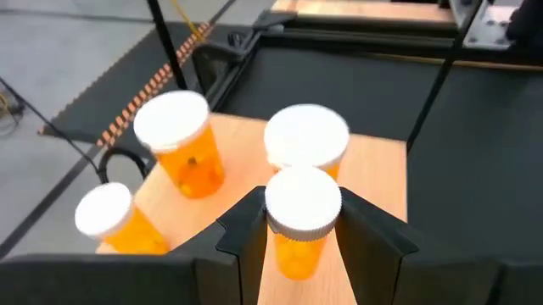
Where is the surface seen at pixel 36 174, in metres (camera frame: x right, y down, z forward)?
(-1.235, 0.102, 1.411)

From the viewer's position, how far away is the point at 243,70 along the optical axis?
384 millimetres

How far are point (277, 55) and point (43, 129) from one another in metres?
1.88

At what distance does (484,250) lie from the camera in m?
0.21

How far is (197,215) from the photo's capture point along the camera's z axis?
0.20 metres

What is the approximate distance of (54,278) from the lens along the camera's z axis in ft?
0.12

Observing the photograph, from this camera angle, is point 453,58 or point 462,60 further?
point 462,60

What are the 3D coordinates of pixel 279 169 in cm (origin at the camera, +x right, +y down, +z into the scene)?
(0.3, 0.7, 14.3)

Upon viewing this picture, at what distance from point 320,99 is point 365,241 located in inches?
10.85

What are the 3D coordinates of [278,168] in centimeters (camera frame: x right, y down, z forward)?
(0.2, 0.7, 14.3)

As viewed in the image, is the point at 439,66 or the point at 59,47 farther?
the point at 59,47

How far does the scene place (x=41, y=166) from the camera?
1.45m

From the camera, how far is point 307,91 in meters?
0.34

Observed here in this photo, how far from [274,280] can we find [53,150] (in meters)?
1.84

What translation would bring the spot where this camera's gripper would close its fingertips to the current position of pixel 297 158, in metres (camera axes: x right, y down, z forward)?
(0.002, -0.017, 0.031)

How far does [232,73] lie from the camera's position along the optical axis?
35.6 centimetres

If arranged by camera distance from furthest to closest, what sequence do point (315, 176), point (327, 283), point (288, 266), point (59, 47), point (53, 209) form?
point (59, 47)
point (53, 209)
point (327, 283)
point (288, 266)
point (315, 176)

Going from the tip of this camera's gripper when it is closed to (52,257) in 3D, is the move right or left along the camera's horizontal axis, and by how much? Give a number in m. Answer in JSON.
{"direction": "left", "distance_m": 0.041}

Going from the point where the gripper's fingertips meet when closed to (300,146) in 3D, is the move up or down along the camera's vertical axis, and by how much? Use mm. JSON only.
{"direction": "up", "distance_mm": 23}

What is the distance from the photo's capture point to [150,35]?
7.776ft

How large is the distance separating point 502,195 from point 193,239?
0.28 meters

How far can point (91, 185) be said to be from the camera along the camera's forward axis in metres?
1.34

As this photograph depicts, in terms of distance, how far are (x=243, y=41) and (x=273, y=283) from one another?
0.35m

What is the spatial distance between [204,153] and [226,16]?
268.2 cm

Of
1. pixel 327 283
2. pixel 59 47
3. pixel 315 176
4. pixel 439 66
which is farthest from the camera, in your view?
pixel 59 47

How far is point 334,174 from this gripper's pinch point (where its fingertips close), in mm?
52
